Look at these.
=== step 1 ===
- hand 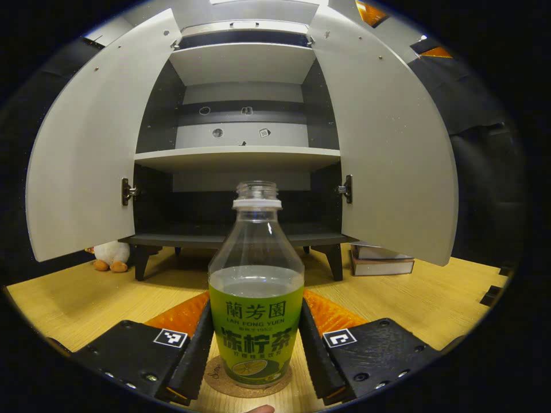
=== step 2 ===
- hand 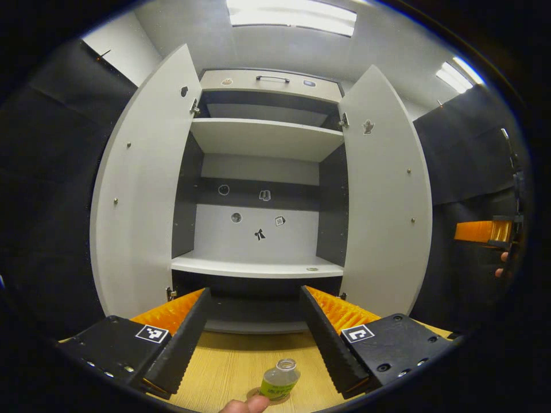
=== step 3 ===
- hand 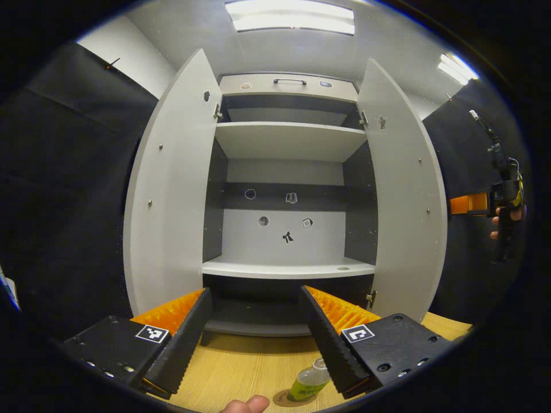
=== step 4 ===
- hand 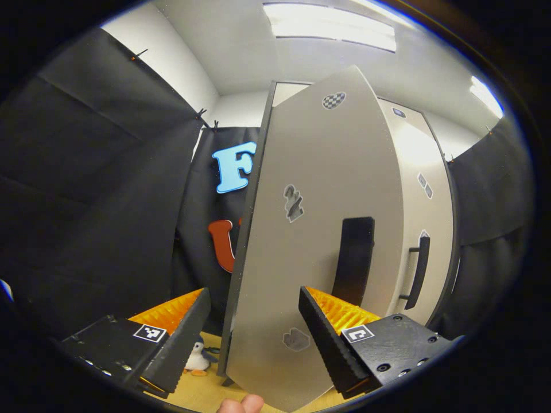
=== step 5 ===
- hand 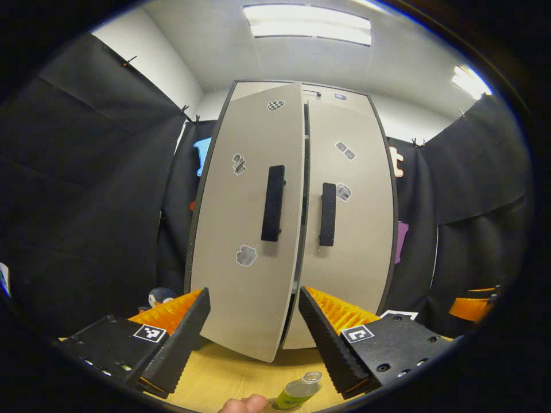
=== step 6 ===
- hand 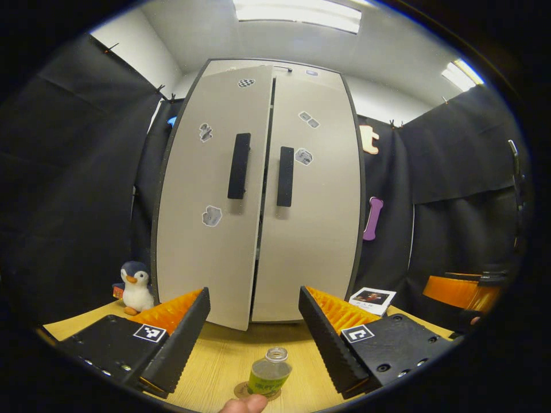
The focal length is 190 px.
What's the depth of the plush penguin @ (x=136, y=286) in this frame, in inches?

approx. 15.9in

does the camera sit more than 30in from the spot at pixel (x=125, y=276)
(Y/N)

N

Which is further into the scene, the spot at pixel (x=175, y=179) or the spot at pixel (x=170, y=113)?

the spot at pixel (x=170, y=113)

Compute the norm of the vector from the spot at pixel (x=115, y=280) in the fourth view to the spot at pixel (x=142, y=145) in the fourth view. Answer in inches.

approx. 23.6in

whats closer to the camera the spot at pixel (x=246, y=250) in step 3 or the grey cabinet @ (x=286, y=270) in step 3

the grey cabinet @ (x=286, y=270) in step 3

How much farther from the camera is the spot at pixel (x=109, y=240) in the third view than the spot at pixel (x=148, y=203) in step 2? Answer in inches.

11.1in

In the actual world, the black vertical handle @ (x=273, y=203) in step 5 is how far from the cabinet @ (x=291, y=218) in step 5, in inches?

approx. 2.0in

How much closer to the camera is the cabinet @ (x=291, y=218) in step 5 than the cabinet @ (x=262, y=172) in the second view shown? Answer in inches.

13.7in

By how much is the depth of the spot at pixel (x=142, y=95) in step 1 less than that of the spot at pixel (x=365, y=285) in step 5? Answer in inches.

4.9in

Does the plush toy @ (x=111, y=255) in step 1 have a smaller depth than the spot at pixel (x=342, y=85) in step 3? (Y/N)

Y

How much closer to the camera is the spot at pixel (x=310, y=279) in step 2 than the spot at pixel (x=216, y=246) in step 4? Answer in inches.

6.1in

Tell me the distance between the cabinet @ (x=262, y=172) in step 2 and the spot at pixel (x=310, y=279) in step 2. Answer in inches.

approx. 20.2in

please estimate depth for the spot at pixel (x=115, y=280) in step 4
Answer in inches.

approx. 16.8in

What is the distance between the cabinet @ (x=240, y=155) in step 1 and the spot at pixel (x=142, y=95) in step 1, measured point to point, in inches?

approx. 11.7in

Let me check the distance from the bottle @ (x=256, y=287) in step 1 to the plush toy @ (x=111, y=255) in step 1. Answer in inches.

approx. 20.9in

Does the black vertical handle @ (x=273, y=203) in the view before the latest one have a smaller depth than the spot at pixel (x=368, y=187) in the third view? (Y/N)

Y

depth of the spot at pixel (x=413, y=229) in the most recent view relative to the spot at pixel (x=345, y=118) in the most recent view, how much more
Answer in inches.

approx. 24.4in

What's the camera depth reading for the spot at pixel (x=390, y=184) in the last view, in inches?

approx. 42.4in

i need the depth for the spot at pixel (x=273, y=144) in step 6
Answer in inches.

approx. 15.8in

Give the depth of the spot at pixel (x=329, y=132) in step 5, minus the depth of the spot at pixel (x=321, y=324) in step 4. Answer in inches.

13.6in

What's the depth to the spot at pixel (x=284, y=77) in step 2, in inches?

approx. 20.1in

